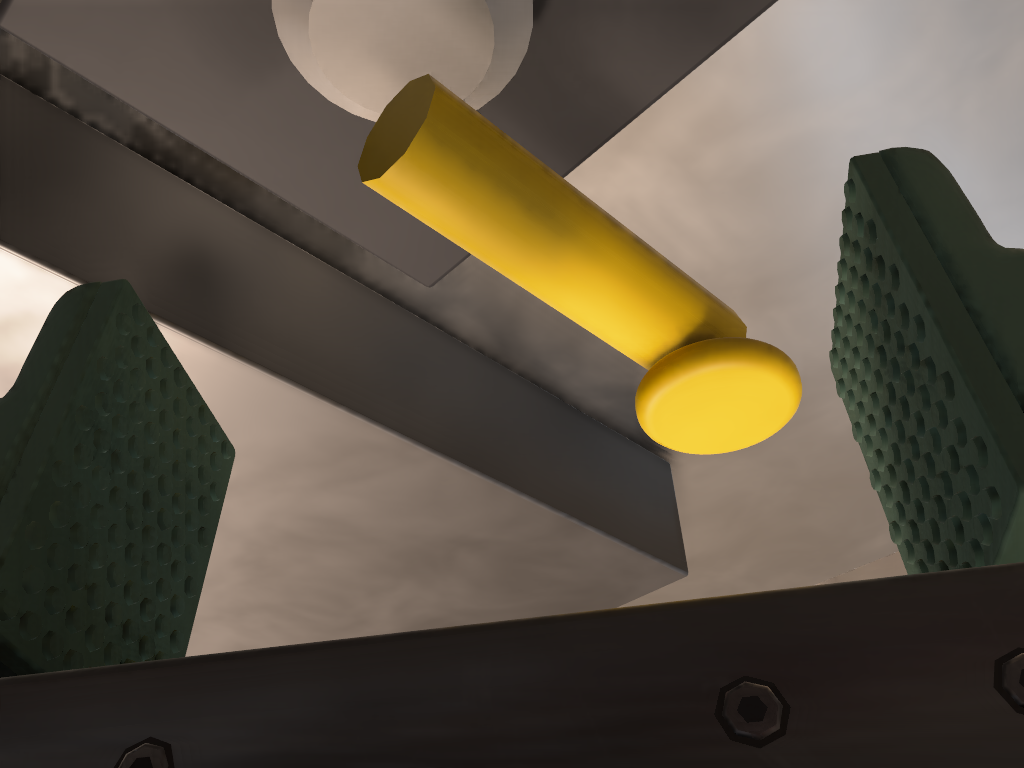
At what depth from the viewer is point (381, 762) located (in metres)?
0.062

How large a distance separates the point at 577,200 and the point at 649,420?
0.175 feet

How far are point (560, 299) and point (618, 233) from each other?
0.056 feet

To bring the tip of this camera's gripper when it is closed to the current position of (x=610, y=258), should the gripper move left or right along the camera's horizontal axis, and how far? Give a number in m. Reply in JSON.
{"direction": "right", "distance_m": 0.021}

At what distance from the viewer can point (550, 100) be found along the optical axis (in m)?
0.210

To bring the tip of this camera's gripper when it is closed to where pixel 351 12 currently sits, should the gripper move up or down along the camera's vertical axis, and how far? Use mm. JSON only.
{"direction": "up", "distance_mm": 62}

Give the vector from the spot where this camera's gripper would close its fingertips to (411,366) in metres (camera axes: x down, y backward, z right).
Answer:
(0.002, -0.194, -0.034)

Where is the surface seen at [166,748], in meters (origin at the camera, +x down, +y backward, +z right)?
(0.026, -0.066, -0.025)

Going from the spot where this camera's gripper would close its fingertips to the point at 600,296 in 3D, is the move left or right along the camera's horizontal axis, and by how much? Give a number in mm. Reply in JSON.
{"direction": "right", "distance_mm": 19}

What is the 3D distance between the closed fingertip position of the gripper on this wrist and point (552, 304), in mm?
55

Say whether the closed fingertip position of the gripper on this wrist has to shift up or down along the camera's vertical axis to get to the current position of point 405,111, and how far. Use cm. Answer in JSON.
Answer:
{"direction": "up", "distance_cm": 3.9}

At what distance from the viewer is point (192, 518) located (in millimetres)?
130

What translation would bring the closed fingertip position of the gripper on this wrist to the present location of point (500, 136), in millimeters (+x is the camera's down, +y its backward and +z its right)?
(-35, -31, 0)

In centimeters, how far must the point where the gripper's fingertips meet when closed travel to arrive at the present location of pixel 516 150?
4.6

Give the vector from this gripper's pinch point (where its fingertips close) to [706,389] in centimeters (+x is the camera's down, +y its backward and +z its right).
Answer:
(1.0, -5.9, 4.3)

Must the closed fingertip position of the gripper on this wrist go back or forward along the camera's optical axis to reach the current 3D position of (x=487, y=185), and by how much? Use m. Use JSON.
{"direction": "forward", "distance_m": 0.028}

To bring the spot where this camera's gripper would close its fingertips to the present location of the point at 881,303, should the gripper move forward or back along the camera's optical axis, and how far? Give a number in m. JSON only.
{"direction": "back", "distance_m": 0.026}

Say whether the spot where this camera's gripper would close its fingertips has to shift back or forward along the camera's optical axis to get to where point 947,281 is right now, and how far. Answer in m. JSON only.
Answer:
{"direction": "back", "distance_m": 0.037}

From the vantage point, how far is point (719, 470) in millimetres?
435

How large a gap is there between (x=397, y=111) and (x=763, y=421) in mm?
102
